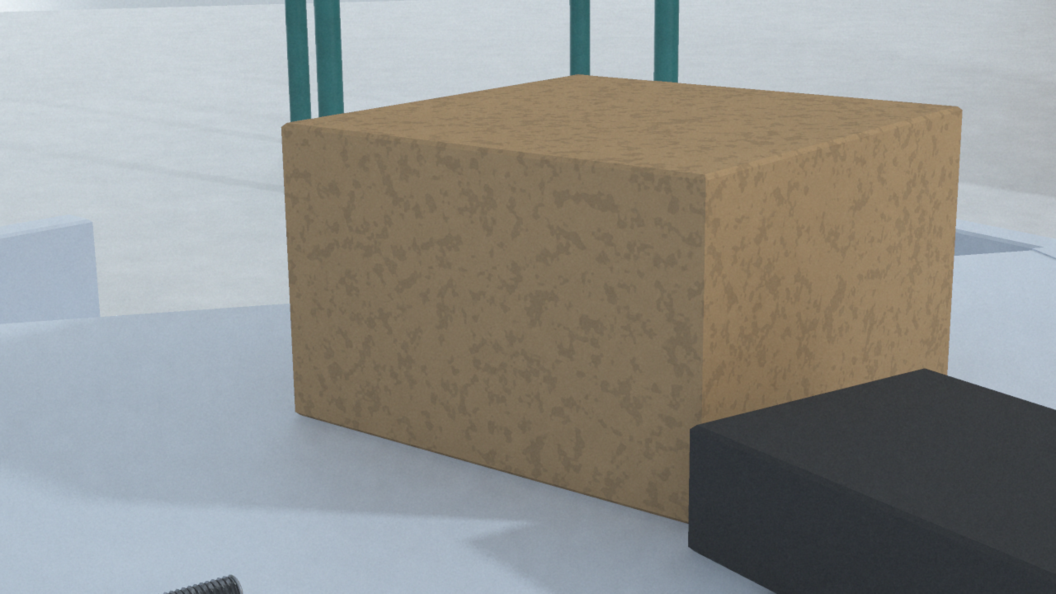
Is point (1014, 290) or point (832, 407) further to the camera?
point (1014, 290)

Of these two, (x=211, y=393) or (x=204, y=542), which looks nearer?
(x=204, y=542)

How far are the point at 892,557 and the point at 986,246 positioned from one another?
292mm

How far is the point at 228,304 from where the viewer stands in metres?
1.343

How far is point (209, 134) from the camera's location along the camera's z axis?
2.234m

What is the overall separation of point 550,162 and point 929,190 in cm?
9.2

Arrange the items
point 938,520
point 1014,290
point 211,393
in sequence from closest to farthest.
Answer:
point 938,520 → point 211,393 → point 1014,290

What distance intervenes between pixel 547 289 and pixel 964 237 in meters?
0.257

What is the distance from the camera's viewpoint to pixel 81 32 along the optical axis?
371.8 centimetres

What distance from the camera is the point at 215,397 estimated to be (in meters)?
0.356

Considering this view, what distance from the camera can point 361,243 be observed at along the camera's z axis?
320 millimetres

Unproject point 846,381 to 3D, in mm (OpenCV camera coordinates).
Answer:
(62, 17, 318)

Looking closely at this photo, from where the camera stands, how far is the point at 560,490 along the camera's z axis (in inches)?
11.83

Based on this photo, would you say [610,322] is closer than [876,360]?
Yes

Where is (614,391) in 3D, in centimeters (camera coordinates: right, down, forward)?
(1.5, 1.7, 28.8)

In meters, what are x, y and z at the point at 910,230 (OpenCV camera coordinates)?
(0.078, -0.014, 0.330)

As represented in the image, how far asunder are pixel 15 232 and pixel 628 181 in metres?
0.309

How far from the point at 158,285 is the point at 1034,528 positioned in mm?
1248

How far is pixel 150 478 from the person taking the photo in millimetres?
309

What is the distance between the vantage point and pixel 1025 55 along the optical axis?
306.0cm

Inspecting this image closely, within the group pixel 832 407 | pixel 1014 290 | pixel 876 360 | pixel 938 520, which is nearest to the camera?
pixel 938 520

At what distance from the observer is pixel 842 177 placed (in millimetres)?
304

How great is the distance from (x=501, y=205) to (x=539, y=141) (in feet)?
0.051
